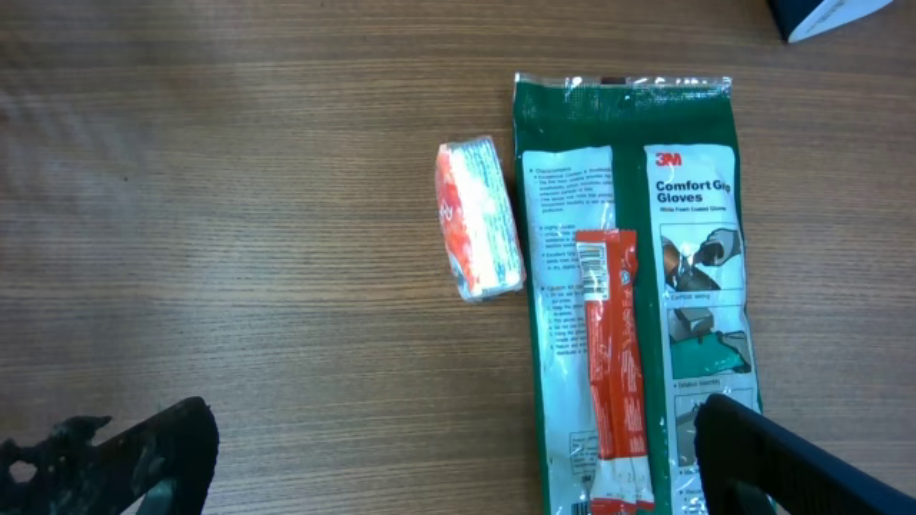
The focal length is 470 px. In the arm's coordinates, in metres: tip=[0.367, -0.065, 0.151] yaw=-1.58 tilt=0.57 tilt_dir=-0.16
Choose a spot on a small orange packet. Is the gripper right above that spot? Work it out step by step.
Small orange packet: pixel (606, 248)
Spot straight below the gripper: (428, 351)
Offset right in the image ≈ 0.094 m
Offset up in the image ≈ 0.058 m
Image right, in the arm's axes = (cos(yaw), sin(yaw)) = (cos(-1.58), sin(-1.58)) = (-0.009, -1.000)
Image up, in the arm's axes = (-sin(yaw), cos(yaw)) = (1.000, -0.009)
Move = offset right × image right + offset up × image up = 0.094 × (-0.009, -1.000) + 0.058 × (1.000, -0.009) = (0.057, -0.095) m
Goal = tip + move = (0.367, -0.065) + (0.057, -0.095) = (0.424, -0.160) m
Length of the move = √(0.057² + (-0.095)²) = 0.111 m
Lined up (within 0.02 m)? 0.111 ≥ 0.02, so no
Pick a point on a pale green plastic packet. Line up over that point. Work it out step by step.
Pale green plastic packet: pixel (627, 163)
Spot straight below the gripper: (428, 351)
Offset right in the image ≈ 0.111 m
Offset up in the image ≈ 0.107 m
Image right, in the arm's axes = (cos(yaw), sin(yaw)) = (cos(-1.58), sin(-1.58)) = (-0.009, -1.000)
Image up, in the arm's axes = (-sin(yaw), cos(yaw)) = (1.000, -0.009)
Move = offset right × image right + offset up × image up = 0.111 × (-0.009, -1.000) + 0.107 × (1.000, -0.009) = (0.106, -0.112) m
Goal = tip + move = (0.367, -0.065) + (0.106, -0.112) = (0.473, -0.177) m
Length of the move = √(0.106² + (-0.112)²) = 0.154 m
Lined up before moving (within 0.02 m)? 0.154 ≥ 0.02, so no
